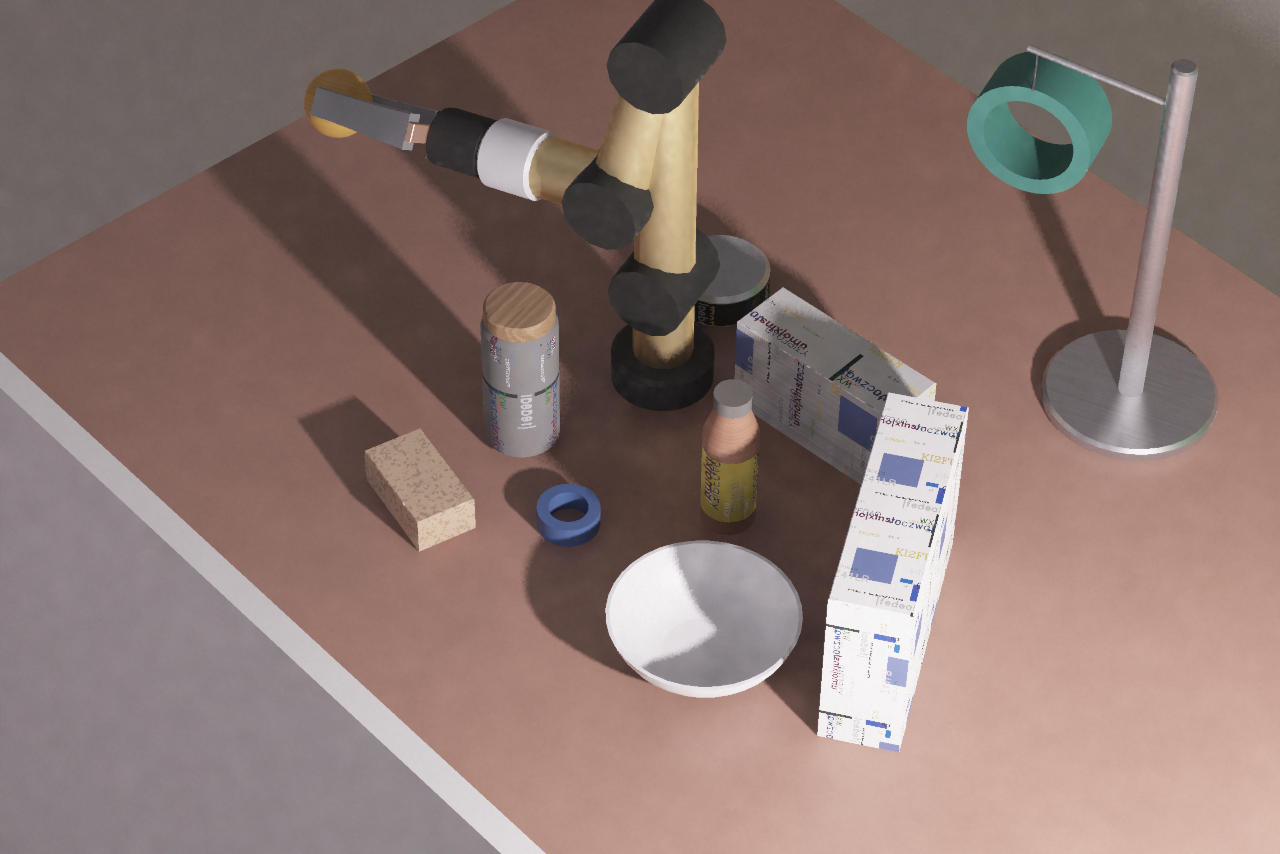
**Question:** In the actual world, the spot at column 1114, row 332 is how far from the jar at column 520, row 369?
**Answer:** 0.52 m.

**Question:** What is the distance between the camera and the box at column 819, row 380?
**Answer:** 2.56 m.

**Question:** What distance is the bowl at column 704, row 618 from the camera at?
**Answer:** 2.49 m.

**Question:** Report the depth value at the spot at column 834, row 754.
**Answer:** 2.40 m.

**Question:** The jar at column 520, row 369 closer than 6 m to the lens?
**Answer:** Yes.

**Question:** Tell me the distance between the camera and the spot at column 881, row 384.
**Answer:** 2.54 m.

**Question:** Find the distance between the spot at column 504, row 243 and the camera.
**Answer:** 2.79 m.

